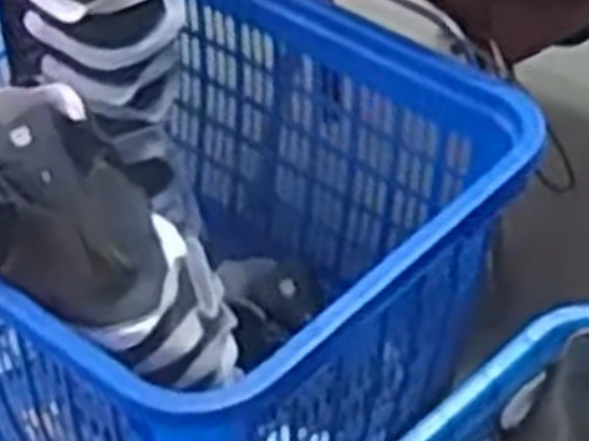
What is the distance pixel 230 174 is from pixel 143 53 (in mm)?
225

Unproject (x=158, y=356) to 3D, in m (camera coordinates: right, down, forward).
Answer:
(-0.130, 0.130, 1.246)

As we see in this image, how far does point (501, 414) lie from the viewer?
47.31 inches

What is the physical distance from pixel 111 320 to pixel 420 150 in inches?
21.22

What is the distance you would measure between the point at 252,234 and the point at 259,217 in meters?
0.025

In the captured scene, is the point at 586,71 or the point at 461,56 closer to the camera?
the point at 461,56

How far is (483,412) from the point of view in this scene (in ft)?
3.911

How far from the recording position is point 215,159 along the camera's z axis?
1813mm

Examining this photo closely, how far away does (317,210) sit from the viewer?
1.741 m

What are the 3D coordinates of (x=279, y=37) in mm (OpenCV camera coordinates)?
(-20, -234, 1687)

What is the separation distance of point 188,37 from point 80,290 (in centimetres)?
61.3

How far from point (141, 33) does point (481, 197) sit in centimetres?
54.3

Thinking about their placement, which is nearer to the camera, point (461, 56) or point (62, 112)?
point (62, 112)

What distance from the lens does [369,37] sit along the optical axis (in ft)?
5.244

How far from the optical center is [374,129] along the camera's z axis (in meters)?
1.643

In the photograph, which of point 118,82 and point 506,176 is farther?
point 118,82

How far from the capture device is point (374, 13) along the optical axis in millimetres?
1608

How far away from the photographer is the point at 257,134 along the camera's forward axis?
1.776 metres

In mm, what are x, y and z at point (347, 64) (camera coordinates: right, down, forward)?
(66, -193, 1630)

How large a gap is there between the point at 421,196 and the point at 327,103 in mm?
170

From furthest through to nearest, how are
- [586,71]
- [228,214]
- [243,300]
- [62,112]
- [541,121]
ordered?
[586,71] → [228,214] → [243,300] → [541,121] → [62,112]

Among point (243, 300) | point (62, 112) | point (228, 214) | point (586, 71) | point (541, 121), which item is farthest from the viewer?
point (586, 71)

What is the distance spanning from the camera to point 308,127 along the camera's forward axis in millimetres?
1714
